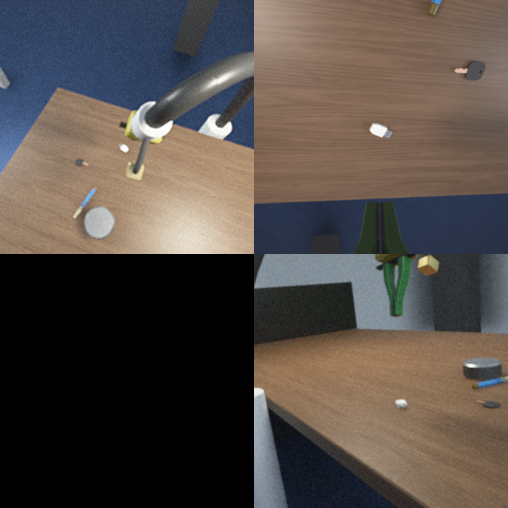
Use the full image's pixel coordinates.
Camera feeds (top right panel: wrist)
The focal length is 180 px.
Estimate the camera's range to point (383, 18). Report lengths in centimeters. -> 20.9cm.
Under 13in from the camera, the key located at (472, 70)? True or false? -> True.
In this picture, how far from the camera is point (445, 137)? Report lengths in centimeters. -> 31.4cm.
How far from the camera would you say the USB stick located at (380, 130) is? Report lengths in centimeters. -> 27.4cm.
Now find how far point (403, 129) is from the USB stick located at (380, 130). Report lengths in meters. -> 0.040m.
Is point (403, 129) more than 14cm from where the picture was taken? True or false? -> True.
